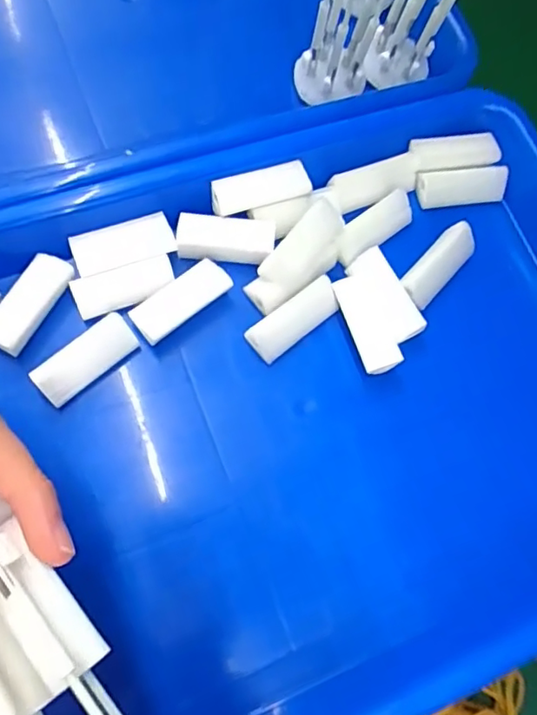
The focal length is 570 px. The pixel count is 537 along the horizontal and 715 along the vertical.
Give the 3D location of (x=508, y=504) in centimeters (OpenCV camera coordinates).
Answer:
(10.8, 6.6, 25.5)

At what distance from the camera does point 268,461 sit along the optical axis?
0.25 meters

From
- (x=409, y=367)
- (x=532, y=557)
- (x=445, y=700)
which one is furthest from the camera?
(x=409, y=367)

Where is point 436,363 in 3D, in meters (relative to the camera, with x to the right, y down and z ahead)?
(0.082, 0.003, 0.277)

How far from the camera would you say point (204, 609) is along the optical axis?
23.3cm

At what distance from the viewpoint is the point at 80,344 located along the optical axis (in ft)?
0.81

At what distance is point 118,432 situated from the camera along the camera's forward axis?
248 millimetres

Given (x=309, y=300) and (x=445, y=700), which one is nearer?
(x=445, y=700)

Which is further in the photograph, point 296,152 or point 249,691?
point 296,152

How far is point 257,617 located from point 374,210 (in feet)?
0.64

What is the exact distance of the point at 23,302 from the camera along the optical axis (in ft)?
0.82

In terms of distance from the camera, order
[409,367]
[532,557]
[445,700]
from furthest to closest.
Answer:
[409,367], [532,557], [445,700]

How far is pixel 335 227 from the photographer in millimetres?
271

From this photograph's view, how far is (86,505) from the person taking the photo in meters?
0.24

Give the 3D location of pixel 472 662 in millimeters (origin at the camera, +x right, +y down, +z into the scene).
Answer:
(78, 117, 219)

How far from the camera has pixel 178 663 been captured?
0.22 m

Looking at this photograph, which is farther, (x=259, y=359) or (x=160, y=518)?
(x=259, y=359)

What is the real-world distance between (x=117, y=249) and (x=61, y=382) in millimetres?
66

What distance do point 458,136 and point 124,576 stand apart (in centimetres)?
26.7

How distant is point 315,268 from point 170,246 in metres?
0.07

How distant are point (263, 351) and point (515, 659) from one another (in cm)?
16.0

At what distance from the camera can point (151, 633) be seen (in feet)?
0.75

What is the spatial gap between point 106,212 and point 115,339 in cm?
5.9
